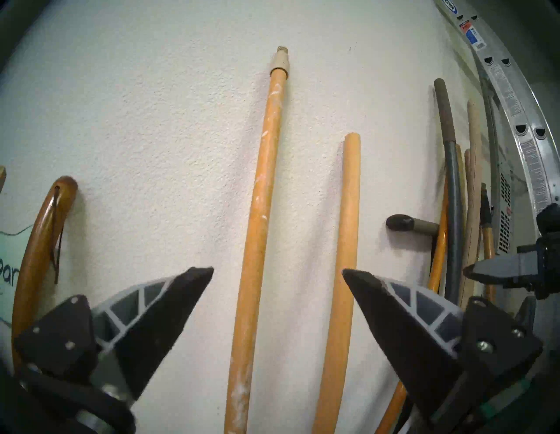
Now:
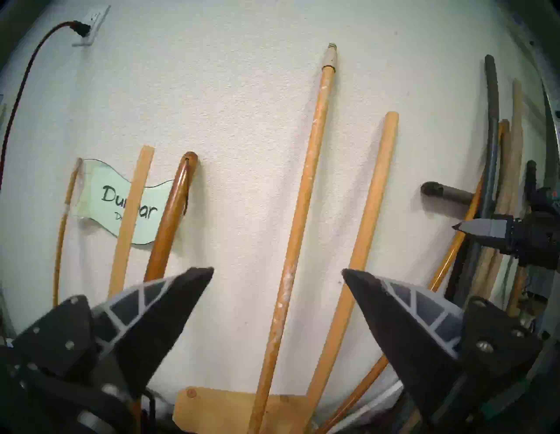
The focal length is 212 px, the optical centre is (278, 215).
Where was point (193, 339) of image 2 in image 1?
out of view
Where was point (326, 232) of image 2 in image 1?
[284, 292]
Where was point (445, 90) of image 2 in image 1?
[398, 115]
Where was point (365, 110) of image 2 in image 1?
[320, 131]
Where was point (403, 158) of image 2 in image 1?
[364, 189]
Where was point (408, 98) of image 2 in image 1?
[364, 121]
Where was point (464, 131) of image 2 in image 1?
[419, 159]
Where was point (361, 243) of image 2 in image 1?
[341, 307]
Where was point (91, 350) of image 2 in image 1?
on the gripper
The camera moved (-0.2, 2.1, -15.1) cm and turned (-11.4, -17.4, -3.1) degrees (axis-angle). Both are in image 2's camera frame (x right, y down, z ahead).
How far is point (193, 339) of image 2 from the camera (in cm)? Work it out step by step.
Same point in image 1: out of view, so can't triangulate
Depth ~ 50.6 cm
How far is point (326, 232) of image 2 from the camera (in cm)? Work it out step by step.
Same point in image 1: (284, 292)
Lens distortion: small
Corrected for the turn = (284, 292) rotated by (11.4, 17.4, 3.1) degrees = (346, 251)
Parallax in x = 346 - 326 = 20 px
Pixels from centre = 346 - 278 = 68 px
Depth = (focal length * move right - pixels from centre * move ahead) / parallax = (212 * (-0.2) - 68 * (-15.1)) / 20 = (-42.4 - (-1026.8)) / 20 = 984.4 / 20 = 49.2 cm
